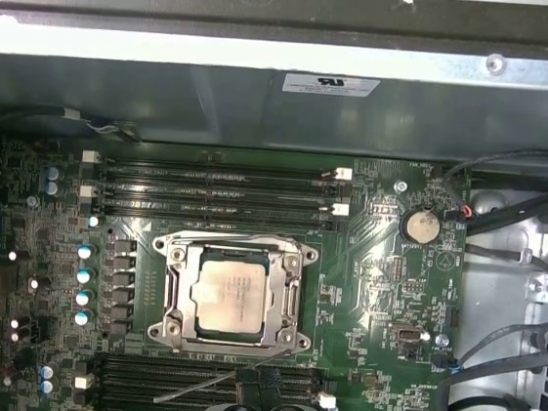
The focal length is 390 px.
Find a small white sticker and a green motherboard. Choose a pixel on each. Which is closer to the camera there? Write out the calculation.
Small white sticker: at (297, 82), depth ≈ 12.9 cm
Green motherboard: at (382, 223), depth ≈ 24.3 cm
Depths: 12.9 < 24.3
Closer: small white sticker
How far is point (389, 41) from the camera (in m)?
0.09
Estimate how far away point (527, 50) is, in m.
0.09
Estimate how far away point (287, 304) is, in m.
0.24
